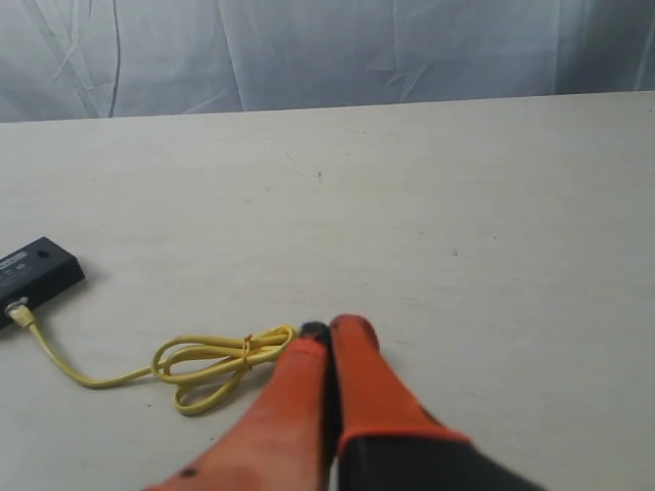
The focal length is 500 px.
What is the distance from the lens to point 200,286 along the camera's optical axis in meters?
0.406

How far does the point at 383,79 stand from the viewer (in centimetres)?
77.1

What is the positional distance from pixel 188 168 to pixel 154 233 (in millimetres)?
123

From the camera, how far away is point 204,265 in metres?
0.429

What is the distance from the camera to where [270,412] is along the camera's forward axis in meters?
0.078

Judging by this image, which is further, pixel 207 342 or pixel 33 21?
pixel 33 21

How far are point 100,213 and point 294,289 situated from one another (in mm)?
242

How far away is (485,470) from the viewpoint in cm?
6.0

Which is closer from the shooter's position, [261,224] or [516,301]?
[516,301]

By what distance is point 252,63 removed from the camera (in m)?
0.791

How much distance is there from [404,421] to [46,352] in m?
0.356

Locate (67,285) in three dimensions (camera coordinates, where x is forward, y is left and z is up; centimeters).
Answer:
(41.6, 21.2, -5.0)

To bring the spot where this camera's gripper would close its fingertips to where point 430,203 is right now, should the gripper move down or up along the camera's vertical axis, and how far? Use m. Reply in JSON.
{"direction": "up", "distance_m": 0.054}

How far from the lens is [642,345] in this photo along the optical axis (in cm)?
32.4

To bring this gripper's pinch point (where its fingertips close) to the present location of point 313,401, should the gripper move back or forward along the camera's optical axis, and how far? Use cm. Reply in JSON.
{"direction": "back", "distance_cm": 3.8}

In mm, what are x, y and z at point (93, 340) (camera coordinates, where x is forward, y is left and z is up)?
(370, 169, -84)

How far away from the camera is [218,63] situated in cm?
80.2

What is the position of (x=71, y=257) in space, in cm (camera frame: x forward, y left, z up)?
(41.5, 20.8, -2.6)

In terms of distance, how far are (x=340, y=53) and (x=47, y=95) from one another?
0.524m

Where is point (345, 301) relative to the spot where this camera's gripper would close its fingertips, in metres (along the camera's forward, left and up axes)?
(0.259, -0.013, -0.024)

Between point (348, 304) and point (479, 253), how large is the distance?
0.118m

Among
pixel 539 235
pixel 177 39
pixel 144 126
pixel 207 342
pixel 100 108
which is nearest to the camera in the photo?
pixel 207 342

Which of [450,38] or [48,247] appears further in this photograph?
[450,38]

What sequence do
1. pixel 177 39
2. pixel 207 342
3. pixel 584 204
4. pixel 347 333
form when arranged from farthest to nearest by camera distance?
pixel 177 39 → pixel 584 204 → pixel 207 342 → pixel 347 333

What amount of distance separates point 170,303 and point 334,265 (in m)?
0.132

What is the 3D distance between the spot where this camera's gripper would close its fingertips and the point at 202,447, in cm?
21.2

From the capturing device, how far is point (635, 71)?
0.721 meters
